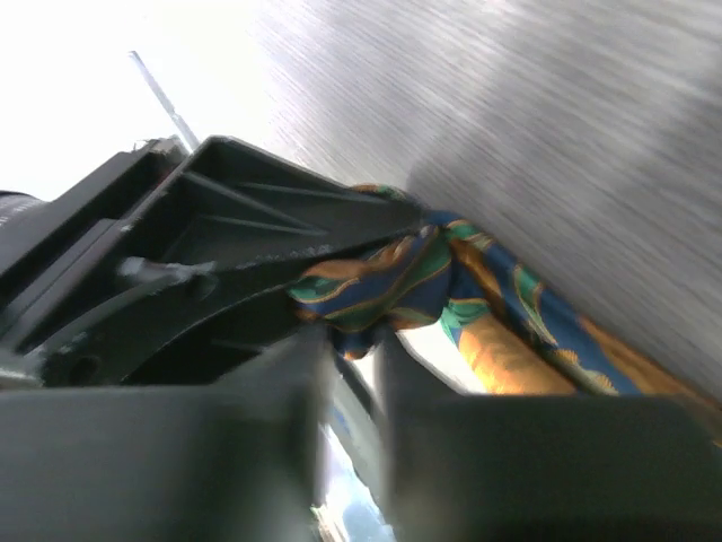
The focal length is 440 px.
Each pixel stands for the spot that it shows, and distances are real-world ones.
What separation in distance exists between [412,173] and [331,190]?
0.031 m

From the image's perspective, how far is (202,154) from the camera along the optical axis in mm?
146

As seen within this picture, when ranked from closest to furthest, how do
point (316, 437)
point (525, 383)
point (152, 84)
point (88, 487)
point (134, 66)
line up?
1. point (88, 487)
2. point (316, 437)
3. point (525, 383)
4. point (152, 84)
5. point (134, 66)

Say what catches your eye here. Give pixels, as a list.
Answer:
- tie (496, 328)

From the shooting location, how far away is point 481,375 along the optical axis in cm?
14.5

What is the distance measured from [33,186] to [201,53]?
55.8 centimetres

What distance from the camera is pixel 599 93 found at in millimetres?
93

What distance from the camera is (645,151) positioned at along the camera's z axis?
0.089 meters

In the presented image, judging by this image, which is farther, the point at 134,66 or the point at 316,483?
the point at 134,66

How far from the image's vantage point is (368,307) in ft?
0.439

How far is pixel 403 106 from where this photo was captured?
149 mm

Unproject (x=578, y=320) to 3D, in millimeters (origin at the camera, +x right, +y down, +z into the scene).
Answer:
(58, 13, 118)

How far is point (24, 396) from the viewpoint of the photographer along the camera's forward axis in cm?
3.5

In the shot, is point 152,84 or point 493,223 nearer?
point 493,223

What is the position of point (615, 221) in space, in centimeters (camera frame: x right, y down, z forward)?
(5.8, -1.1, 10.1)

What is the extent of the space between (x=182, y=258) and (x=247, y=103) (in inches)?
7.02

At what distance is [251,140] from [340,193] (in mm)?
175

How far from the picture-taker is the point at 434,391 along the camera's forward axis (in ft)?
0.265
